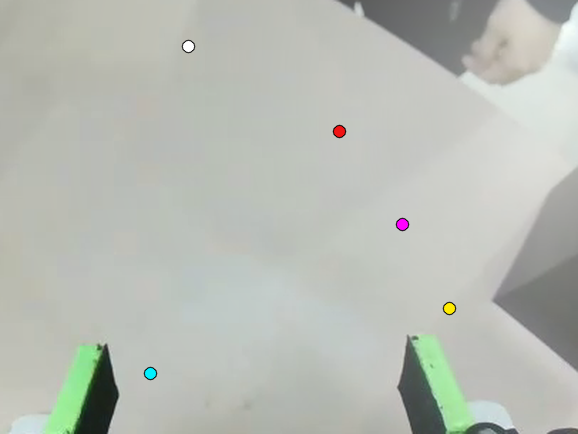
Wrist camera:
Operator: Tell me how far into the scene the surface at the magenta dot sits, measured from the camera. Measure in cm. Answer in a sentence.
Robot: From where the picture was taken, the surface at the magenta dot is about 36.8 centimetres away.
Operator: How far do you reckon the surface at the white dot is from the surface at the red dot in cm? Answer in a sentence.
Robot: Taking depth into account, the surface at the white dot and the surface at the red dot are 14.5 centimetres apart.
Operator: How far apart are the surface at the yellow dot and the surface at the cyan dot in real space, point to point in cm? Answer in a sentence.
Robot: The surface at the yellow dot and the surface at the cyan dot are 20.8 centimetres apart.
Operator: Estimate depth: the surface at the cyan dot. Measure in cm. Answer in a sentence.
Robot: The distance between the lens and the surface at the cyan dot is 32.1 centimetres.
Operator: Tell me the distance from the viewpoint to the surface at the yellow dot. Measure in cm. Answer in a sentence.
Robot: The surface at the yellow dot sits 34.9 centimetres from the camera.
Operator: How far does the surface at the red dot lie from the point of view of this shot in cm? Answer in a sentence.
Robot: Relative to the camera, the surface at the red dot sits at a depth of 39.0 centimetres.
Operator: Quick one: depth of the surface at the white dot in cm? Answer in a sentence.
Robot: The z-distance from the camera to the surface at the white dot is 41.1 centimetres.
